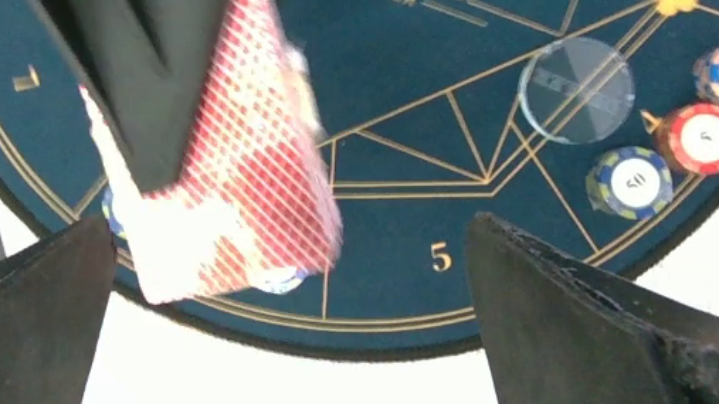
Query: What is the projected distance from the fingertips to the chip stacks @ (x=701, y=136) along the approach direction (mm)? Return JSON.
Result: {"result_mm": 145}
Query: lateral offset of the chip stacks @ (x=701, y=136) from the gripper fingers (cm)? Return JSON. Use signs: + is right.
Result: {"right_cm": 23.3}
